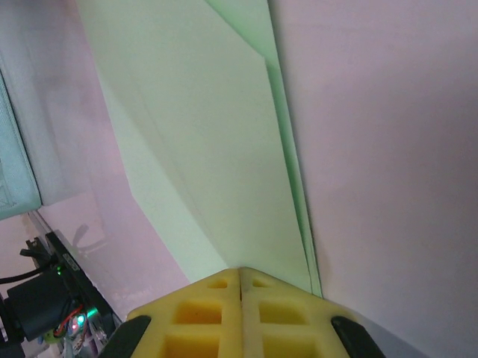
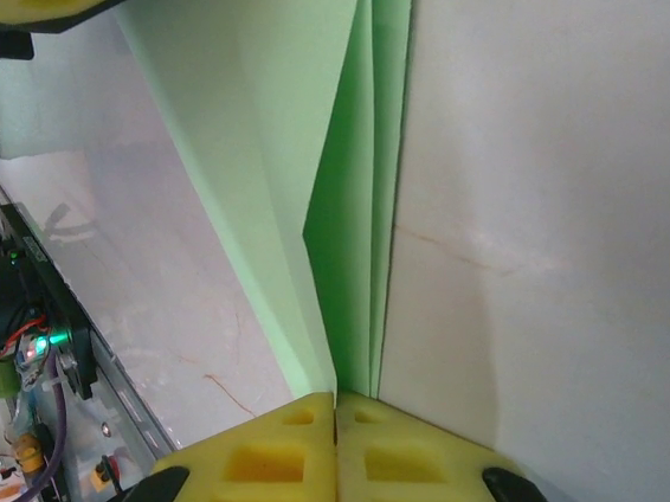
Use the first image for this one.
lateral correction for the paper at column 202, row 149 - left
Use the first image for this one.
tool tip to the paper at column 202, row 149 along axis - 14 mm
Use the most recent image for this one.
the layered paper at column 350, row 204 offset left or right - right: 2 mm
